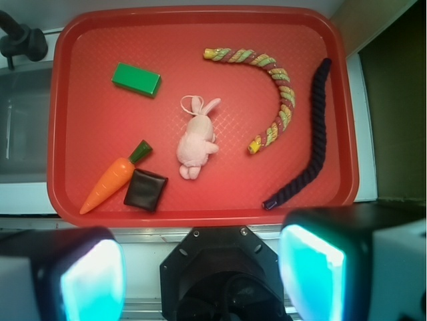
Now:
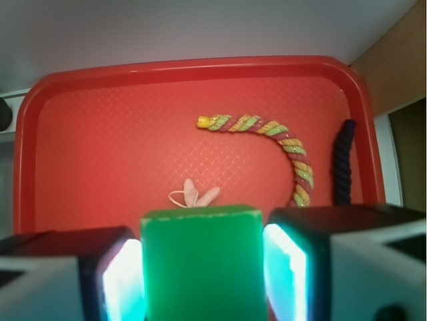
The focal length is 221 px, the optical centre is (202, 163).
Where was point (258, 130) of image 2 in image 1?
[252, 61]
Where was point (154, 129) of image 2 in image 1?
[168, 59]
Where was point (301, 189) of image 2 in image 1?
[285, 106]
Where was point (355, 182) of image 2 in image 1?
[329, 108]
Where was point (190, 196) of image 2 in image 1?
[196, 106]
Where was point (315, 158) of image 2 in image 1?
[298, 86]
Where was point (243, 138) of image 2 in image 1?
[240, 68]
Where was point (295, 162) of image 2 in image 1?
[280, 87]
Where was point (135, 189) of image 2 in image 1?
[151, 105]
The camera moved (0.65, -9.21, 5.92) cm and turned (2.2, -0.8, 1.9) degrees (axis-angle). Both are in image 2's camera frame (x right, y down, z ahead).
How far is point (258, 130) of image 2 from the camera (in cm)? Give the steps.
In image 1: (252, 61)
Lens distortion: small
With the camera's turn undone = (252, 61) rotated by (-2.2, 0.8, -1.9) degrees = (251, 69)
Shift in y = 69 − 130 = -61 px
Pixels from centre = 69 − 163 = -94 px
Depth = (focal length × move down − pixels from centre × move ahead) / shift = (221 × (-9.21) − (-94) × 5.92) / (-61) = (-2035.41 − (-556.48)) / (-61) = -1478.93 / (-61) = 24.2 cm
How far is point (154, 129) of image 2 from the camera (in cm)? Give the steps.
In image 1: (168, 59)
Lens distortion: small
With the camera's turn undone = (168, 59) rotated by (-2.2, 0.8, -1.9) degrees = (168, 70)
Shift in y = 70 − 129 = -59 px
Pixels from centre = 70 − 163 = -93 px
Depth = (focal length × move down − pixels from centre × move ahead) / shift = (221 × (-9.21) − (-93) × 5.92) / (-59) = (-2035.41 − (-550.56)) / (-59) = -1484.85 / (-59) = 25.2 cm
